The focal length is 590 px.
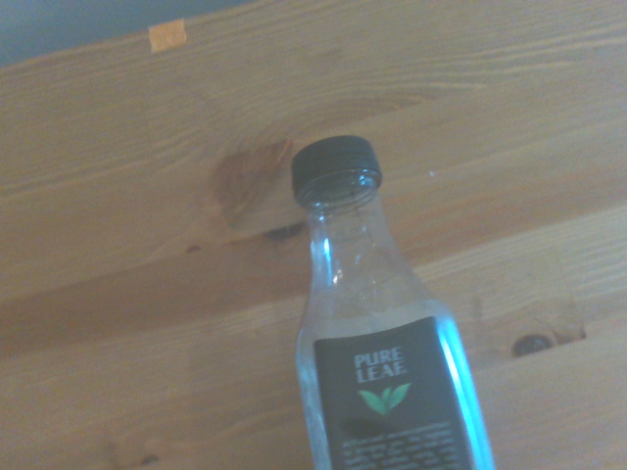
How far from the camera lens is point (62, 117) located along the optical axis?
1.078ft

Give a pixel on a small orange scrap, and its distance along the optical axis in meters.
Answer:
(168, 36), 0.340 meters

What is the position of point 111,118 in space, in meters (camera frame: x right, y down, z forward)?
(-0.109, -0.068, 0.327)

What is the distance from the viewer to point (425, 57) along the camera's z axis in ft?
1.086

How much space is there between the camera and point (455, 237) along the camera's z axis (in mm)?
304

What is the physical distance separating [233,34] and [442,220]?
15.8 cm

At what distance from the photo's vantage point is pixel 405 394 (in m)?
0.203

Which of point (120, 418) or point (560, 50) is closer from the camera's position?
point (120, 418)

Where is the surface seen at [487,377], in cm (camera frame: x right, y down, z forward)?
(8.5, 6.5, 28.7)

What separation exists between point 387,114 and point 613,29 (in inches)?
5.37

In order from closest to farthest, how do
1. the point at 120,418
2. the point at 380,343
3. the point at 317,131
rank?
the point at 380,343 → the point at 120,418 → the point at 317,131

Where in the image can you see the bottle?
(384, 377)

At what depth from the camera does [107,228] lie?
0.311 m

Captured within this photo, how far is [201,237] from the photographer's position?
0.309 m

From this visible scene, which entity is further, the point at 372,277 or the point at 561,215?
the point at 561,215

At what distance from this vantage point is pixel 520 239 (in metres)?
0.303

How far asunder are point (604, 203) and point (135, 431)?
26.0 centimetres

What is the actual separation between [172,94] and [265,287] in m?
0.121

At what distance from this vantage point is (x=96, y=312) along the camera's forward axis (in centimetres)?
30.0
